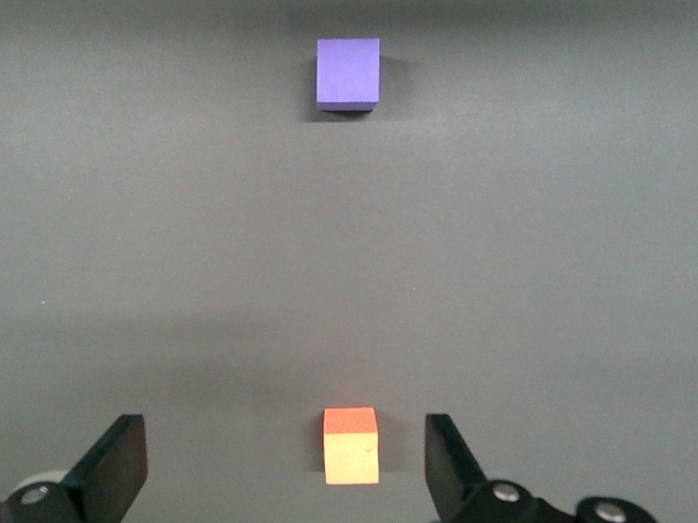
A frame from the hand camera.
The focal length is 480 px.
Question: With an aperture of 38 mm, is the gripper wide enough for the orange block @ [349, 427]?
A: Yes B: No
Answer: B

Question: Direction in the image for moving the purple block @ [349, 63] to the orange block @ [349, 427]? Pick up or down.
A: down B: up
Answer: A

